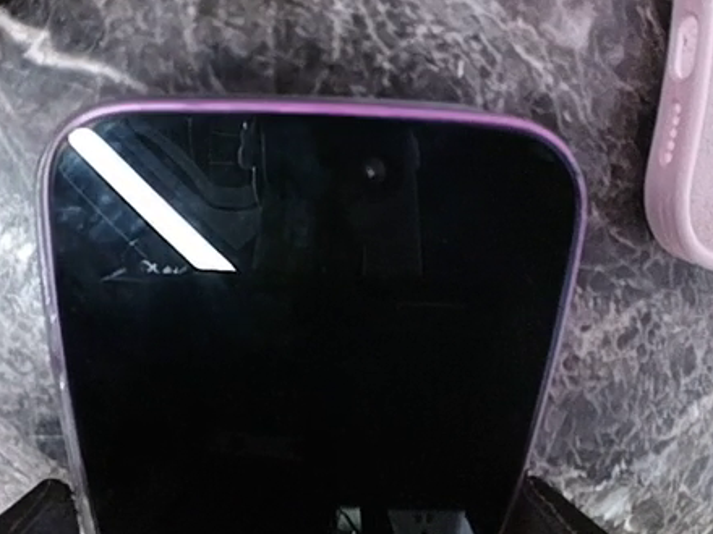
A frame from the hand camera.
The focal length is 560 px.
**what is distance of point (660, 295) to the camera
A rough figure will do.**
11 centimeters.

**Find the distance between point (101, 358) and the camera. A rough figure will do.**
7 centimeters.

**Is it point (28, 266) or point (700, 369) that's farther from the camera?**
Point (700, 369).

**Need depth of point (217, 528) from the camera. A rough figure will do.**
8 centimeters.

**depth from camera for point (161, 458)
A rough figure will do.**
8 centimeters.

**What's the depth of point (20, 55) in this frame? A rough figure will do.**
7 centimeters.

